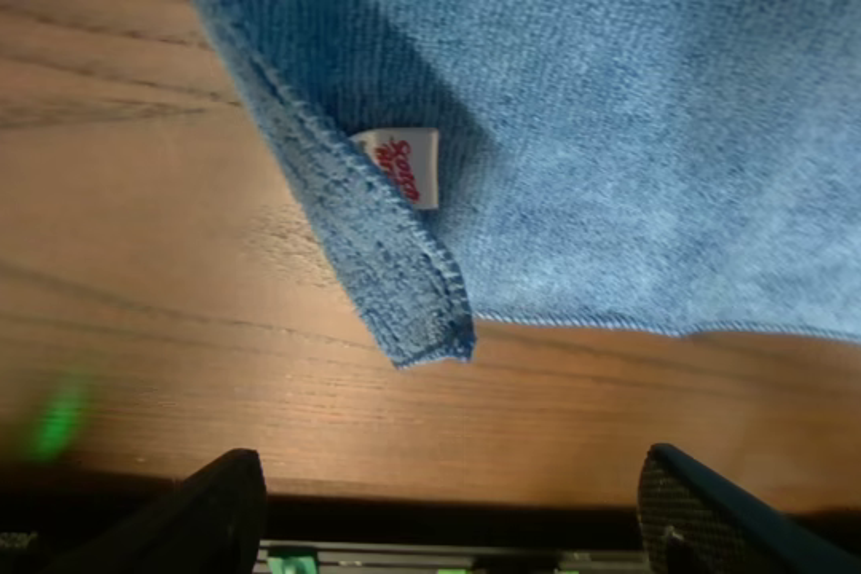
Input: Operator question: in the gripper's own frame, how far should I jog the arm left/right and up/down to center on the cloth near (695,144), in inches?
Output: To center the cloth near (695,144) on the tool axis, the gripper moves 2.4 in right and 1.9 in up.
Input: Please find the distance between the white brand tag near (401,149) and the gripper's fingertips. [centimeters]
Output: roughly 6.8 cm
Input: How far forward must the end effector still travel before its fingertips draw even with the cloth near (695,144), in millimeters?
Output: 52 mm ahead.
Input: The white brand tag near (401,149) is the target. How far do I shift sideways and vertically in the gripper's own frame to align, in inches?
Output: It's 0.3 in left and 1.9 in up in the gripper's frame.
